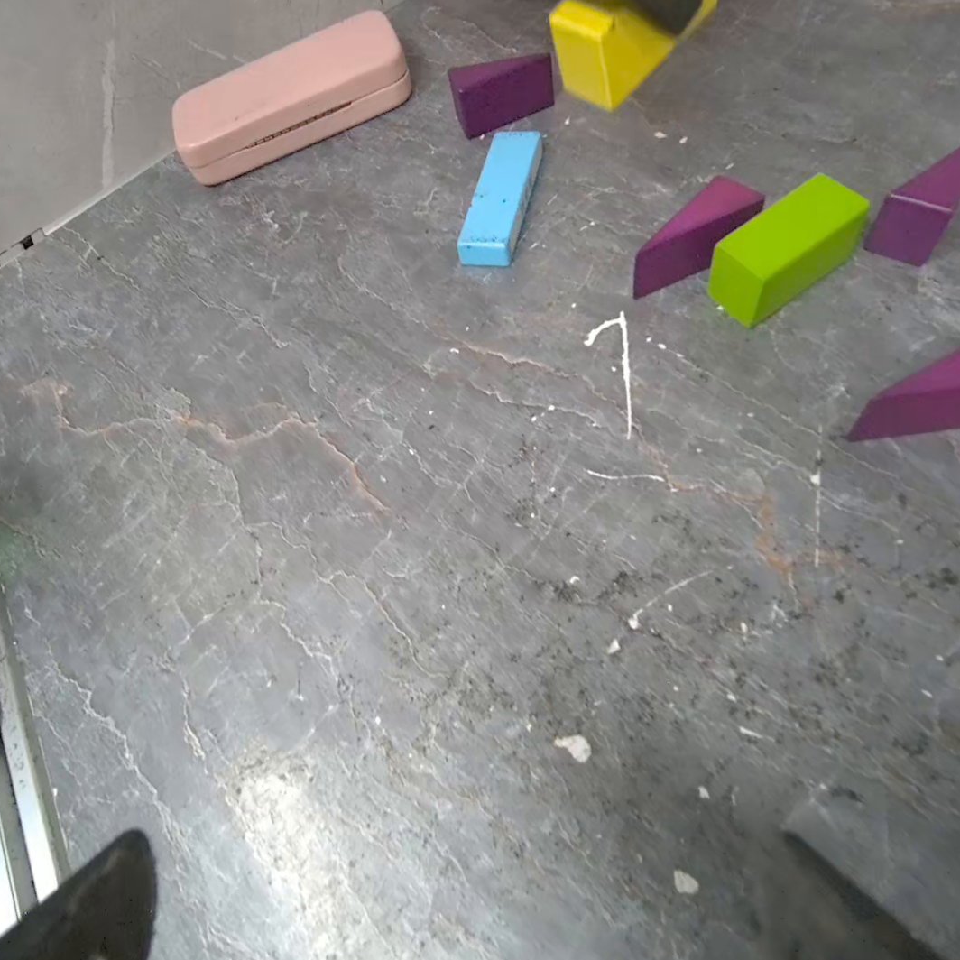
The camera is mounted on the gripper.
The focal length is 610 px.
> Find the gripper displacement, left-right and up-down in the camera view, that aligns it with the green brick. Round it. Spell it out.
right: six inches and up: three inches
> Find the gripper displacement, left-right and up-down in the camera view, that aligns it with the light-blue bar. Round it. Spell it out.
right: one inch and up: four inches
> Find the gripper displacement, left-right and up-down in the camera view, that aligns it with the pink case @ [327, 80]. Round it. Spell it out.
left: four inches and up: six inches
> How far forward of the tool tip is the light-blue bar, along the tool axis? Round it. Spell it out.
thirteen inches
> how far ahead along the gripper direction is the green brick
Round it. Spell it out.
nine inches
